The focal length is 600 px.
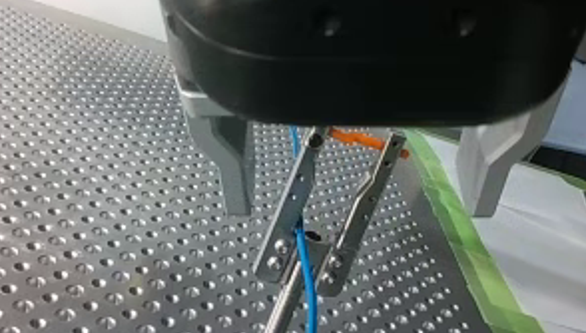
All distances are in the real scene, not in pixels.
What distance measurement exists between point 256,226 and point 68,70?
28.4 cm

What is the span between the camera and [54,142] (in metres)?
0.46

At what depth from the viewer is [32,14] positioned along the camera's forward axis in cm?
72.6

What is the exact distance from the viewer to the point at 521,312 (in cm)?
46.5

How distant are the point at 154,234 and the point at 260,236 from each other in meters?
0.08

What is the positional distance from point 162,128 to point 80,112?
0.07m

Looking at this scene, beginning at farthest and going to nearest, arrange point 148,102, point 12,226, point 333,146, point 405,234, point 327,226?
point 333,146, point 148,102, point 405,234, point 327,226, point 12,226

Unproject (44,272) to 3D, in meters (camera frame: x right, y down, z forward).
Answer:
(-0.133, 0.057, 0.331)

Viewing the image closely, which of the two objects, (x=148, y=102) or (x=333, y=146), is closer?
(x=148, y=102)

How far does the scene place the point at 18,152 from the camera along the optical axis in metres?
0.43

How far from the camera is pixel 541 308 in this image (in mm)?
482

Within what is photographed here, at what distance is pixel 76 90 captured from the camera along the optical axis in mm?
568

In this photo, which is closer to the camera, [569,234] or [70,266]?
[70,266]

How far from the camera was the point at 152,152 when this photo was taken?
505mm

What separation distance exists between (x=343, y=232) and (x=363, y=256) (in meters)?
0.27

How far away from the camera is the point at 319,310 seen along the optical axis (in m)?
0.38

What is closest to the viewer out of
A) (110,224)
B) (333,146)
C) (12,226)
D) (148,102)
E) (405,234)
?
(12,226)

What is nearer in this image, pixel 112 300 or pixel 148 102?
pixel 112 300

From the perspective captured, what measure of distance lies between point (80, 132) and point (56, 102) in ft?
0.18

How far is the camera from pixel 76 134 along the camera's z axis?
49.0cm

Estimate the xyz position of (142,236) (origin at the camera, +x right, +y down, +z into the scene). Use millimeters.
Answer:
(-96, 44, 390)

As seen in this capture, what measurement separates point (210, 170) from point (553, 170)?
0.62 m

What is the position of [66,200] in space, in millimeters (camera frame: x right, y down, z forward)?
(-147, 22, 400)
